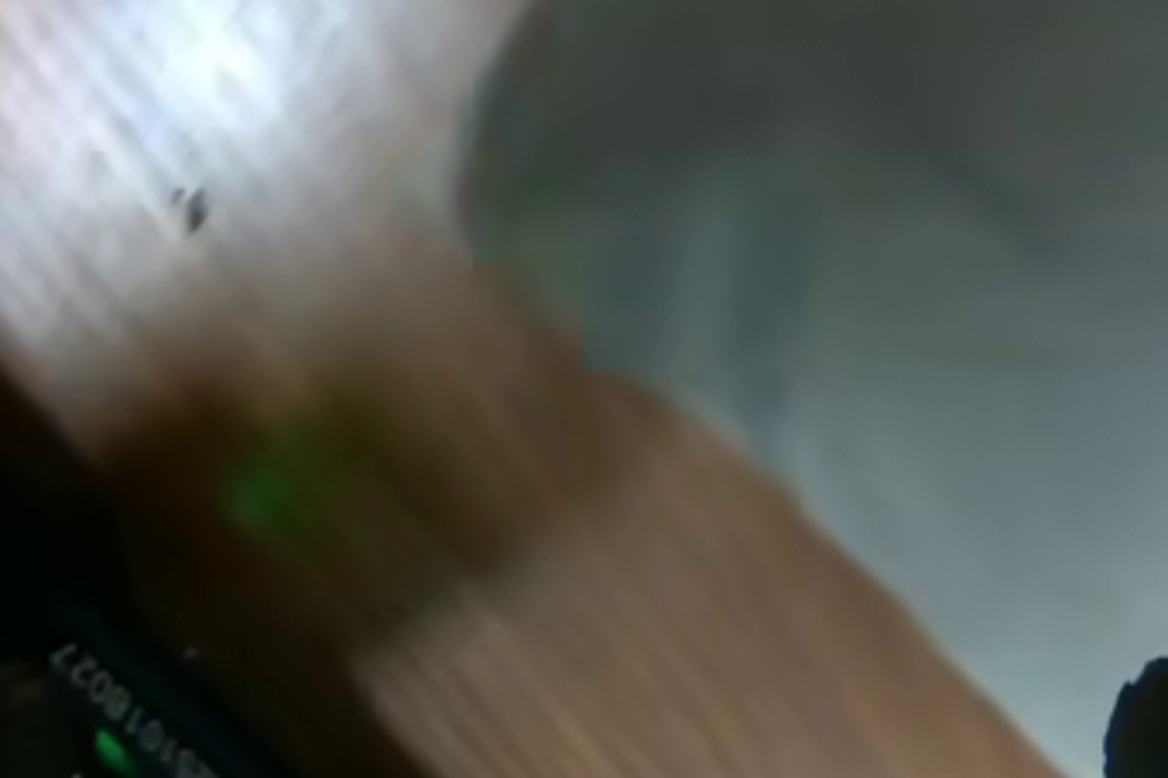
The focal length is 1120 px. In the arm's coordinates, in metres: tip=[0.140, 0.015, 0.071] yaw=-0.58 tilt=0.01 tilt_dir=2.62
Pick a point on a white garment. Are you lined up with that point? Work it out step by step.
White garment: at (1080, 135)
Going straight down, the gripper lands at: (593, 306)
Gap right in the image: about 0.069 m
Gap up in the image: about 0.028 m
Image right, in the arm's axes = (cos(yaw), sin(yaw)) = (cos(-0.58), sin(-0.58)) = (0.836, -0.548)
Image up, in the arm's axes = (-sin(yaw), cos(yaw)) = (0.548, 0.836)
Move = gap right * image right + gap up * image up = 0.069 * (0.836, -0.548) + 0.028 * (0.548, 0.836) = (0.073, -0.014) m
New position = tip + move = (0.140, 0.015) + (0.073, -0.014) = (0.213, 0.001) m
Length of the move = sqrt(0.073^2 + (-0.014)^2) = 0.074 m
Lined up (within 0.02 m)? 0.074 >= 0.02, so no
